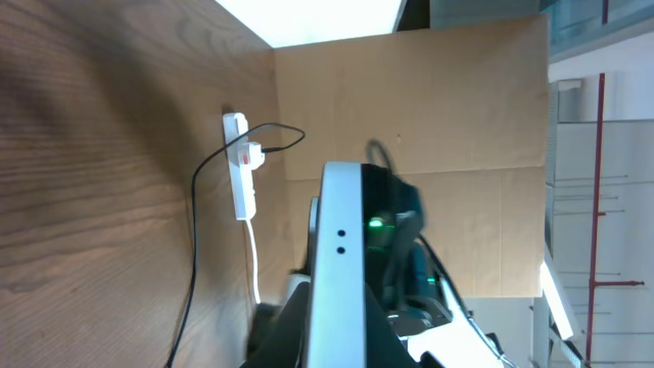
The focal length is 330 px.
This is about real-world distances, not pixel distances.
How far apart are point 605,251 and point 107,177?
387.9cm

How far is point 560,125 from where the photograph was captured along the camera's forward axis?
9.491 feet

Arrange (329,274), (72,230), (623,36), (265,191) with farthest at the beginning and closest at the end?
(623,36), (265,191), (72,230), (329,274)

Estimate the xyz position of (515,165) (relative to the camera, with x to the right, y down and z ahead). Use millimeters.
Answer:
(541, -57, 962)

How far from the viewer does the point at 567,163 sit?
294.1 cm

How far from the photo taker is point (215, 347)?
0.533m

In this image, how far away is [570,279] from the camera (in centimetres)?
310.0

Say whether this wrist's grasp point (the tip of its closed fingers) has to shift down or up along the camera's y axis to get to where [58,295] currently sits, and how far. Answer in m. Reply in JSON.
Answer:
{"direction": "down", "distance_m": 0.058}

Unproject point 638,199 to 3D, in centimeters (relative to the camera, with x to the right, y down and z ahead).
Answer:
(270.6, 13.4, 288.3)

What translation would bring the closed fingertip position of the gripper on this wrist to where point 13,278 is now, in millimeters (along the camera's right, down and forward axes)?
(-228, 34, 143)

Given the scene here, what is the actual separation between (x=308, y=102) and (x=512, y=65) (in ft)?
1.925

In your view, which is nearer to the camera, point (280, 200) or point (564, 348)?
point (280, 200)

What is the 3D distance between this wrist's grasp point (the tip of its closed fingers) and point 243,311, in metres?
0.634

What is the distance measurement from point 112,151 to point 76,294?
14.0 centimetres

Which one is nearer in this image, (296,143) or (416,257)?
(416,257)

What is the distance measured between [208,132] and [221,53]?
0.586 feet

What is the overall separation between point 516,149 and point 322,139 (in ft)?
1.865

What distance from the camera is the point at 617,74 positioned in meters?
2.701

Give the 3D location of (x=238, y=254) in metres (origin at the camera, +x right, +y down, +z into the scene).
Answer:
(-0.180, 0.138, 0.657)

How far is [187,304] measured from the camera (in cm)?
46.3

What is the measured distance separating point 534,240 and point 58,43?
115.0 cm

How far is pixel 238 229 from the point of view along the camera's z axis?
66.5 cm

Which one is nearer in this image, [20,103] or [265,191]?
[20,103]

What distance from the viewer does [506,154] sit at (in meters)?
0.960

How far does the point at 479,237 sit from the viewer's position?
101.9 cm

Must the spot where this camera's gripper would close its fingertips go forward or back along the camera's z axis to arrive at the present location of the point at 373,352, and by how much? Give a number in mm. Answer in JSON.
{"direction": "back", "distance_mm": 37}

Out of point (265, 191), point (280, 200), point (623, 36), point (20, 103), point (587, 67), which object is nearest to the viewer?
point (20, 103)
